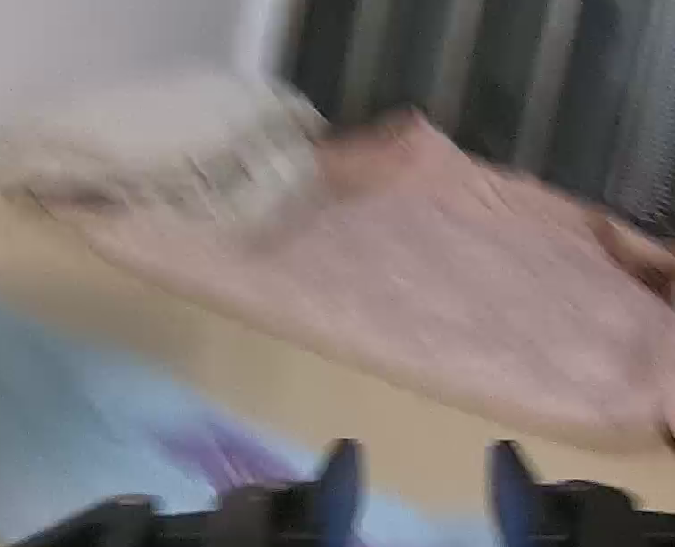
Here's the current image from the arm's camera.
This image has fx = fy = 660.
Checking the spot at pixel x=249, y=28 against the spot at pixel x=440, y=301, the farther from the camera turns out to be the spot at pixel x=249, y=28.
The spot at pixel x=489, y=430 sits 35.1cm from the camera.
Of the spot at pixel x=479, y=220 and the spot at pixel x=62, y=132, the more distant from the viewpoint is the spot at pixel x=479, y=220.
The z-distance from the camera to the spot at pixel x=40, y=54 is 71.2cm.
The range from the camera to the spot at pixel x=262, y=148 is 63.8cm.
